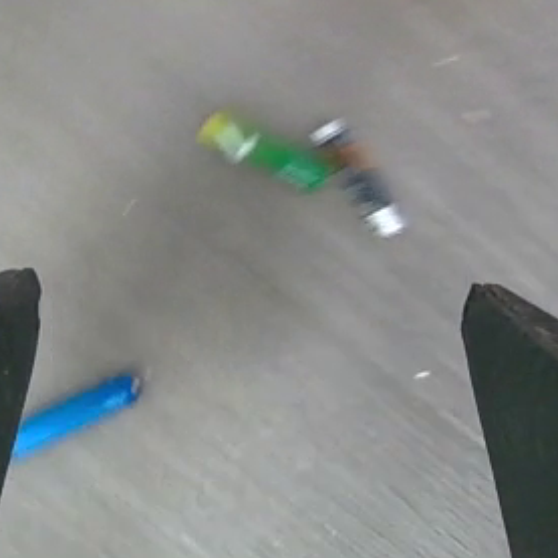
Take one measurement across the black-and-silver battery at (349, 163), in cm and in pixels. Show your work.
True size ≈ 4.1 cm
Opposite edges: (324, 125), (395, 233)
Size in pixels = √((395 - 324)² + (233 - 125)²) = 129 px
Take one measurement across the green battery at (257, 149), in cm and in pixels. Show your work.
True size ≈ 4.4 cm
Opposite edges: (201, 125), (329, 180)
Size in pixels = √((329 - 201)² + (180 - 125)²) = 139 px
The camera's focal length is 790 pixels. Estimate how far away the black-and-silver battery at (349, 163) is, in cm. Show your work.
Depth = focal length × true size / size in pixels = 790 × 4.1 / 129 = 25.1 cm
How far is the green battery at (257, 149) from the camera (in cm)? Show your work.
Depth = focal length × true size / size in pixels = 790 × 4.4 / 139 = 25.0 cm
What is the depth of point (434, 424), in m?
0.262
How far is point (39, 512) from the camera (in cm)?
24.2
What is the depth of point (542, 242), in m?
0.271
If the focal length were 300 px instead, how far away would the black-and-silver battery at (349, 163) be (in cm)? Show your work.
Depth = focal length × true size / size in pixels = 300 × 4.1 / 129 = 9.5 cm
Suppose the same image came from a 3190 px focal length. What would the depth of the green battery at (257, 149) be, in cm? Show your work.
Depth = focal length × true size / size in pixels = 3190 × 4.4 / 139 = 101.0 cm
